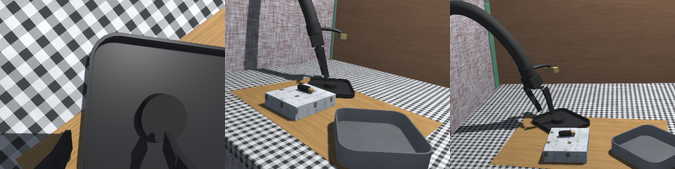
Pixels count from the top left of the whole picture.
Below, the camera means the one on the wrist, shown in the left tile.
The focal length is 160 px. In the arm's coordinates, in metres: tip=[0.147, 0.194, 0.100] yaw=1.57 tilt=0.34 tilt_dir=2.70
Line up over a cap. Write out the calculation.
Cap: at (162, 116)
Going straight down, the gripper lands at: (114, 130)
Gap right in the image: about 0.049 m
Gap up in the image: about 0.017 m
Image right, in the arm's axes = (cos(yaw), sin(yaw)) = (cos(1.57), sin(1.57)) = (0.001, 1.000)
Image up, in the arm's axes = (-sin(yaw), cos(yaw)) = (-1.000, 0.001)
Move = gap right * image right + gap up * image up = 0.049 * (0.001, 1.000) + 0.017 * (-1.000, 0.001) = (-0.017, 0.049) m
Target = tip + move = (0.147, 0.194) + (-0.017, 0.049) = (0.130, 0.243) m
Distance to move = sqrt((-0.017)^2 + 0.049^2) = 0.052 m
Lined up before moving (within 0.02 m)? 0.052 >= 0.02, so no
